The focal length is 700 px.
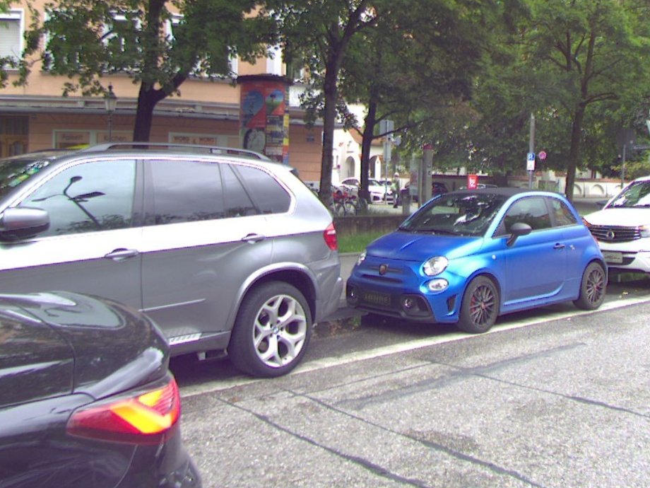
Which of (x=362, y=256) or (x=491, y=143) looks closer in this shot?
(x=362, y=256)

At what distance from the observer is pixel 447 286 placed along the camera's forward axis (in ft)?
23.2

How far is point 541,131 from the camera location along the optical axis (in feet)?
145

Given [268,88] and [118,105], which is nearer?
[268,88]

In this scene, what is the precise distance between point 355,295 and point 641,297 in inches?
173

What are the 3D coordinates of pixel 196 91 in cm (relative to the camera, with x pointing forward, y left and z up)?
(2936, 547, 620)

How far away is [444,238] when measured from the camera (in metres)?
7.46

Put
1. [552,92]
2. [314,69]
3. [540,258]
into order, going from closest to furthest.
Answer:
[540,258] → [314,69] → [552,92]

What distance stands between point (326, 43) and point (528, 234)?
740cm

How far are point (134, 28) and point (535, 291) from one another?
590 inches

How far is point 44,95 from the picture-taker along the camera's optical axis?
93.8ft

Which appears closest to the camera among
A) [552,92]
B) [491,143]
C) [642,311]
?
[642,311]

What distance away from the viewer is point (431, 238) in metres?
7.58

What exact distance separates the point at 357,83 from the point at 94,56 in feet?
28.4

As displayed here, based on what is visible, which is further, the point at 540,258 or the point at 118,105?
the point at 118,105

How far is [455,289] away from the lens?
23.3 ft

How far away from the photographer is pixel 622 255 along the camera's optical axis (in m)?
10.9

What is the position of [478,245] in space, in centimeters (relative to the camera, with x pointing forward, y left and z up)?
(736, -161, -1)

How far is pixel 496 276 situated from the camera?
299 inches

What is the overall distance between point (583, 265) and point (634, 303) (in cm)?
107

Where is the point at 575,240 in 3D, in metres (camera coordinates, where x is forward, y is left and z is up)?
(8.46, -3.03, 0.04)

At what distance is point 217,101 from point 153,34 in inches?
428

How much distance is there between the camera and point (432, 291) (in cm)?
707
